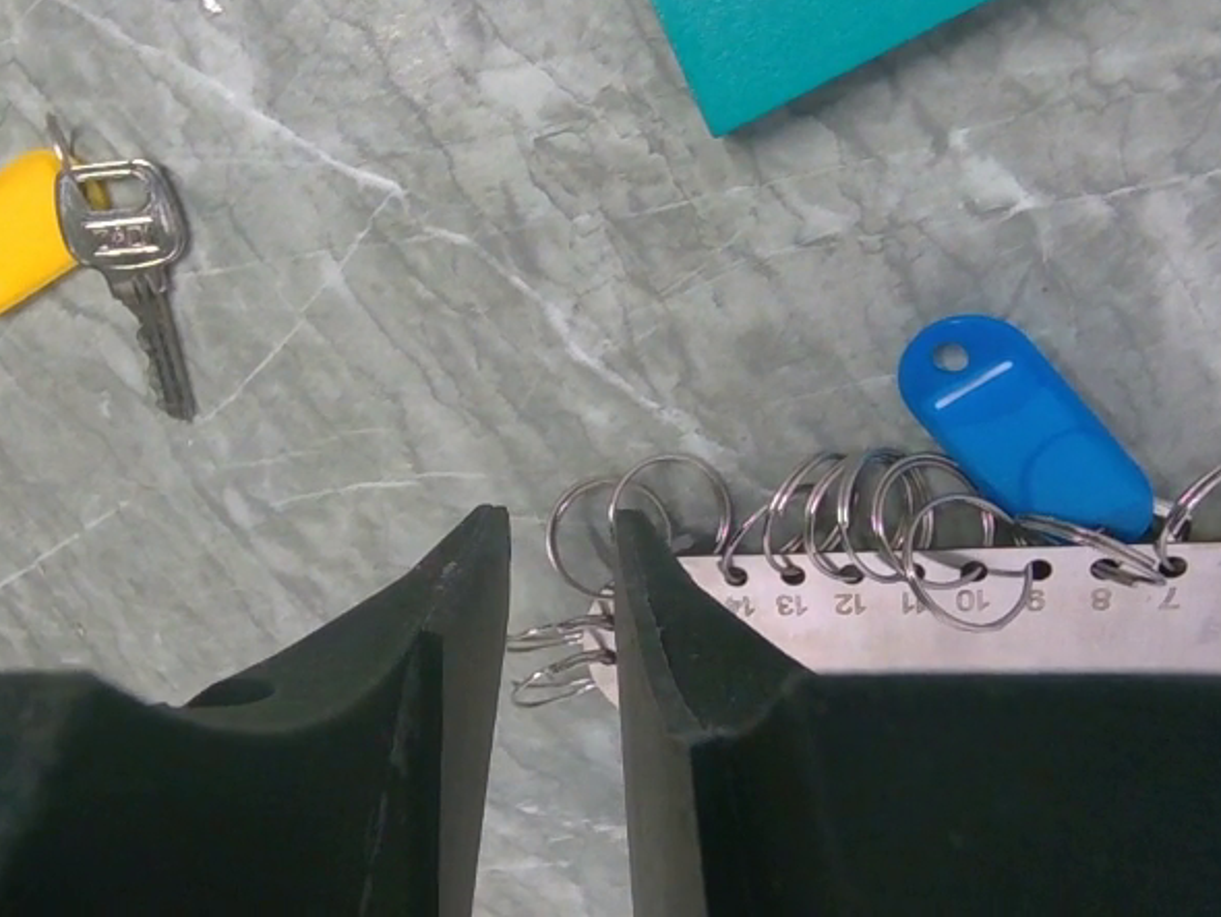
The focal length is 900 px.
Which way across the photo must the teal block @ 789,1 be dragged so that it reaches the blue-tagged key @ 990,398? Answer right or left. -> right
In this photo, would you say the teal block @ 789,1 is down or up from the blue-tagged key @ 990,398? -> up
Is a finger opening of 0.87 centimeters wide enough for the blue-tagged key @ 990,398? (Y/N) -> N
